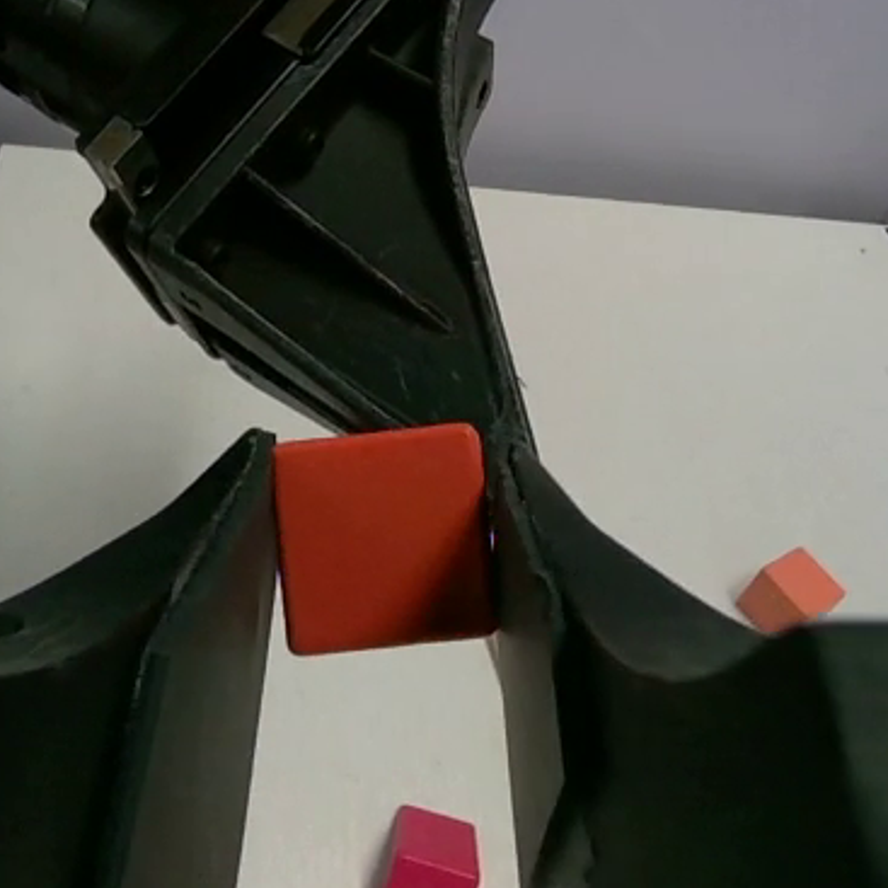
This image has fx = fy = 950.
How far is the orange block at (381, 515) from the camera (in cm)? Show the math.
True size ≈ 2.8 cm
Opposite edges: (373, 435), (394, 644)
Size in the image = sqrt((394 - 373)^2 + (644 - 435)^2) = 210 px
Depth = focal length * true size / size in the image = 950 * 2.8 / 210 = 12.7 cm
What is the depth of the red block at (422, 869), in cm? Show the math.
True size ≈ 2.9 cm
Opposite edges: (391, 863), (476, 880)
Size in the image = sqrt((476 - 391)^2 + (880 - 863)^2) = 87 px
Depth = focal length * true size / size in the image = 950 * 2.9 / 87 = 31.7 cm
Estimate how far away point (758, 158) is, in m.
0.751
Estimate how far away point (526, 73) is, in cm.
66.8
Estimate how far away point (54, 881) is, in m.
0.063
